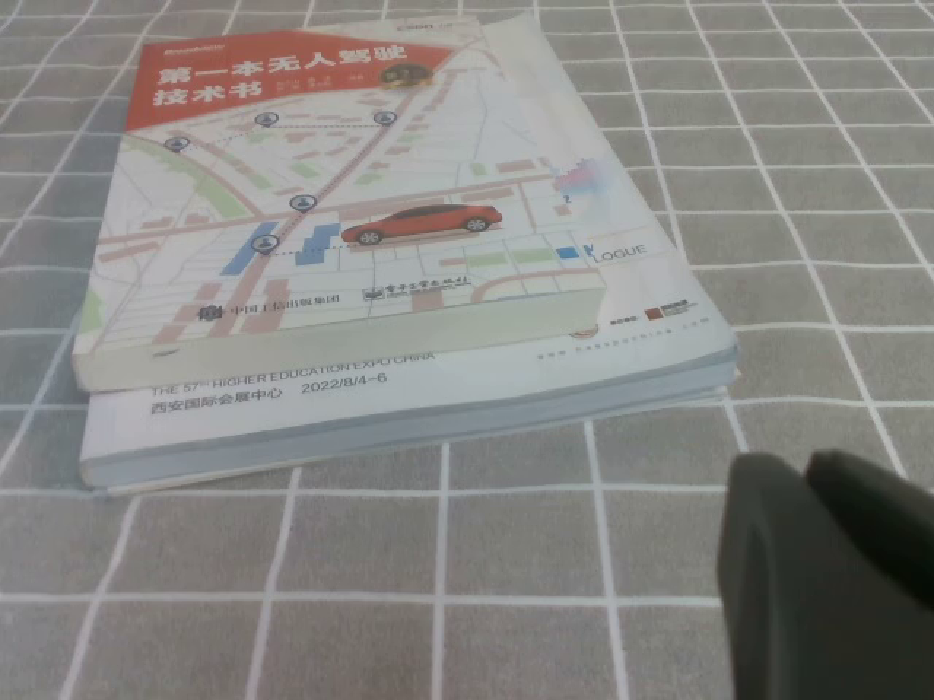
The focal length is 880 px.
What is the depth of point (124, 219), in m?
0.333
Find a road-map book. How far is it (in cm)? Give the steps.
Location: (352, 219)
Edge pixels: (103, 221), (585, 163)
Apparent span = √((585 − 103)² + (221 − 163)²) = 485 px
True span ≈ 19.8 cm
Depth = focal length × true span / apparent span = 880 × 19.8 / 485 = 35.9 cm
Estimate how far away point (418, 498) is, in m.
0.276
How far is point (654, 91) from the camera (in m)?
0.478
